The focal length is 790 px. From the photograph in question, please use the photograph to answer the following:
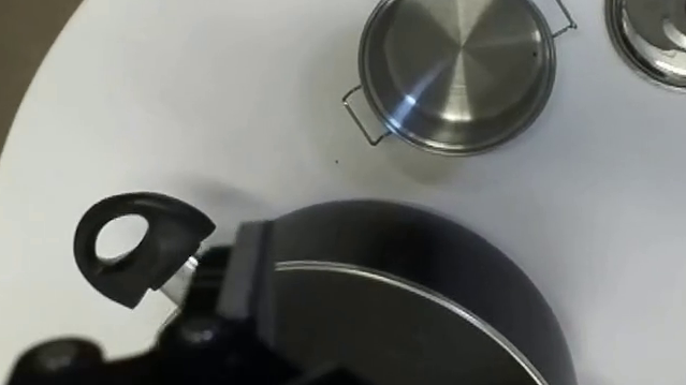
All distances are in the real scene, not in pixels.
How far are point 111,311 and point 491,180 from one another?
312 mm

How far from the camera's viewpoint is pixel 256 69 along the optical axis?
488mm

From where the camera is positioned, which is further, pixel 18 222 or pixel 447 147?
pixel 18 222

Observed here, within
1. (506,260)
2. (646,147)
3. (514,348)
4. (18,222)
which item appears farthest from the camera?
(18,222)

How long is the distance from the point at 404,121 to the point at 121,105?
0.663ft

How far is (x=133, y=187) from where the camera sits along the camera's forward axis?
55.3 cm

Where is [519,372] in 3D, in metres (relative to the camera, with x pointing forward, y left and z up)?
(0.393, -0.087, -0.089)

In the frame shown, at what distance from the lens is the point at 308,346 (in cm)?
41.1

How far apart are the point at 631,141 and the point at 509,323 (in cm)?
12.6

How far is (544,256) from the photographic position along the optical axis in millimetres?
480

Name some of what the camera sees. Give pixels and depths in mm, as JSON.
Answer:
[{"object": "small shiny stainless-steel pot", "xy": [458, 62], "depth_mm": 436}, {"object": "large black pot", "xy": [472, 276], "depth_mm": 415}]

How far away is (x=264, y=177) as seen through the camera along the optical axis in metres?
0.52

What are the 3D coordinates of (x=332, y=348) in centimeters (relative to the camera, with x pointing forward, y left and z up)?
(40.9, 0.6, -8.0)

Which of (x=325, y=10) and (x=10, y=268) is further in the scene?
(x=10, y=268)

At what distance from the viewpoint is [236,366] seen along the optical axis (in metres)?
0.11

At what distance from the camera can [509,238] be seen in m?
0.48

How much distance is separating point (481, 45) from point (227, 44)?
0.524 feet

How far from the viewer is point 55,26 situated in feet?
4.65
